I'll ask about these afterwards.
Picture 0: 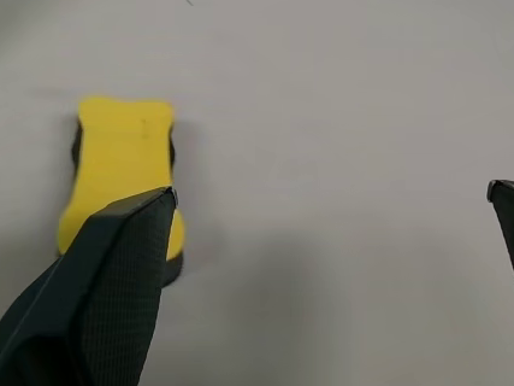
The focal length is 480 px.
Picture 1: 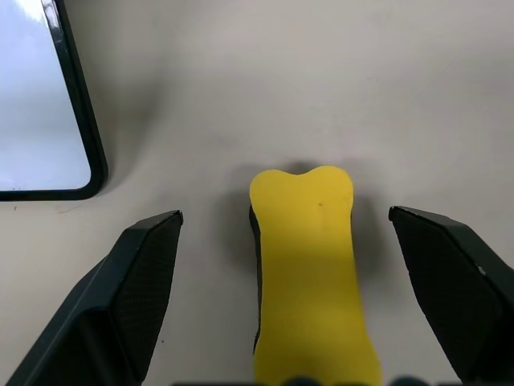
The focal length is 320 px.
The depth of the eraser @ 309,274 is 93 mm.
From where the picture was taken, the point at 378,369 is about 85 mm away.
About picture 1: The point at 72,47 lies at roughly 90 mm from the camera.
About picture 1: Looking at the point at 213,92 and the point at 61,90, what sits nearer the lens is the point at 61,90.
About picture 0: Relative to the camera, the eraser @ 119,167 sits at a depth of 145 mm.
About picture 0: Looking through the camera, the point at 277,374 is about 128 mm away.
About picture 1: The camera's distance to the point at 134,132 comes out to 116 mm.
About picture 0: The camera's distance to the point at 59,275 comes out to 68 mm.
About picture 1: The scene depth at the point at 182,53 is 115 mm.
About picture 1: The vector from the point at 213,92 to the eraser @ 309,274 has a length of 72 mm.
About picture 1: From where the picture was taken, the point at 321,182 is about 97 mm away.
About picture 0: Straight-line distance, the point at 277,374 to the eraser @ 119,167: 75 mm.
